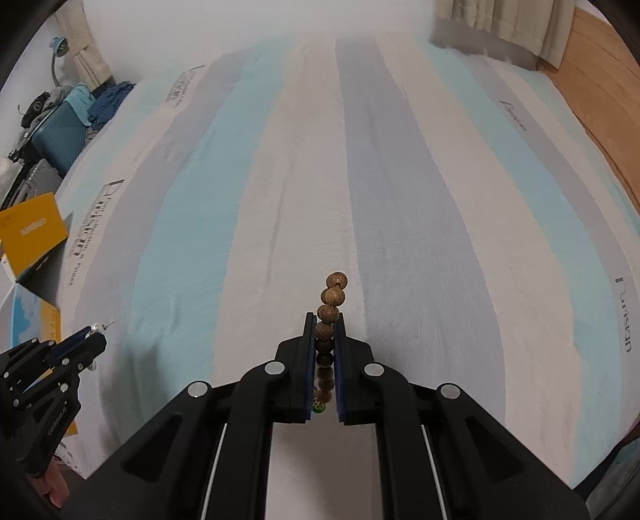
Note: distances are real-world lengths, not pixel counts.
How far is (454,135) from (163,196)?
1.734ft

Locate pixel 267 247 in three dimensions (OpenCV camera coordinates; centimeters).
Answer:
(-6.7, -1.5, 27.3)

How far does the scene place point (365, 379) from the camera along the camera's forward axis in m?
0.07

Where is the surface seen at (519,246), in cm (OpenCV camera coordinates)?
(26.0, -1.9, 25.7)

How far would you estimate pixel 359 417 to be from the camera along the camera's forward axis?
61 mm

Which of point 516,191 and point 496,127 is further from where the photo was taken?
point 496,127

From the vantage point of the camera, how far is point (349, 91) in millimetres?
458

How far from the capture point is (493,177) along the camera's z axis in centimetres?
31.9

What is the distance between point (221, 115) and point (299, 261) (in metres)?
0.43

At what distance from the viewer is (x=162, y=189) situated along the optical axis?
0.34m

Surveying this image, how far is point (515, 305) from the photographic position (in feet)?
0.73

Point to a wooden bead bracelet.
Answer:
(331,310)

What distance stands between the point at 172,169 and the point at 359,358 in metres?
0.46

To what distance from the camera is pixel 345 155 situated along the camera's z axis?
34.9 cm

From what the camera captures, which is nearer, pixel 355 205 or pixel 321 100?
pixel 355 205

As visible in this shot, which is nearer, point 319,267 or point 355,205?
point 319,267

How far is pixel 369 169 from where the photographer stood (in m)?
0.33
